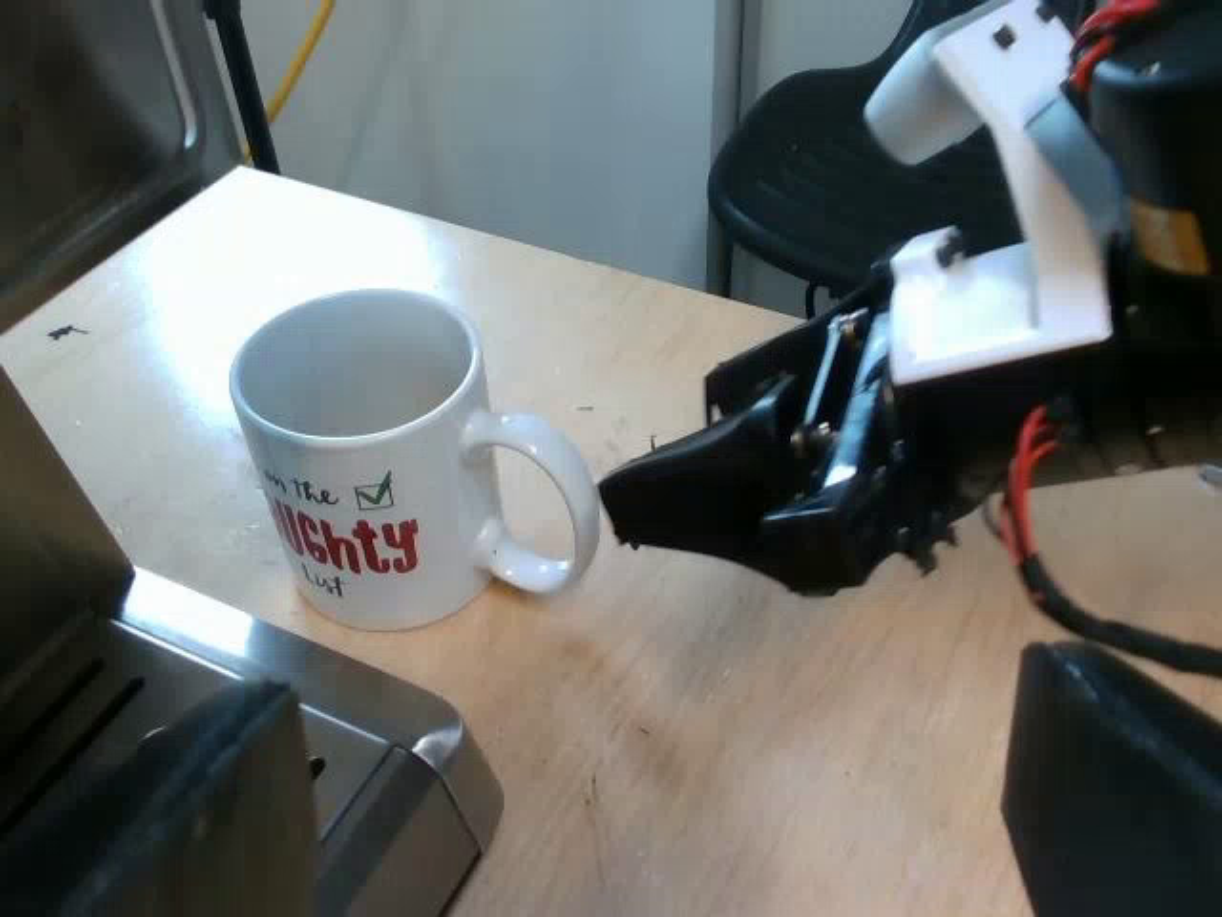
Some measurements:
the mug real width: 0.090 m
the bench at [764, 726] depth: 0.385 m
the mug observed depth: 0.351 m
